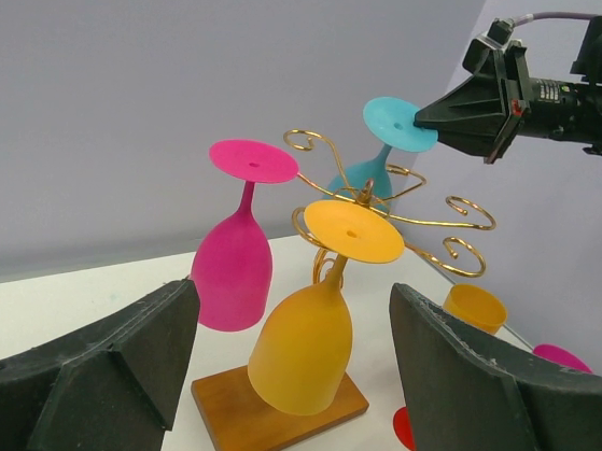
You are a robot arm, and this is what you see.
Depth reading at pixel (452, 220) in cm? Tell me briefly. -> Roughly 98.7 centimeters from the viewpoint.
Depth reading at pixel (213, 291) in cm? Tell me briefly. -> Roughly 38.4 centimeters from the viewpoint.
Depth reading at pixel (299, 314) in cm? Tell me briefly. -> Roughly 32.6 centimeters from the viewpoint.
Depth reading at pixel (498, 381) in cm? Tell me briefly. -> Roughly 6.3 centimeters from the viewpoint.
Depth reading at pixel (139, 438) in cm? Tell me briefly. -> Roughly 9.8 centimeters from the viewpoint.
Depth reading at pixel (58, 155) in cm? Tell me briefly. -> Roughly 59.7 centimeters from the viewpoint.
Guess how far pixel (253, 111) is from the lens. Give it in cm. Tell me briefly. -> I'd estimate 72.9 centimeters.
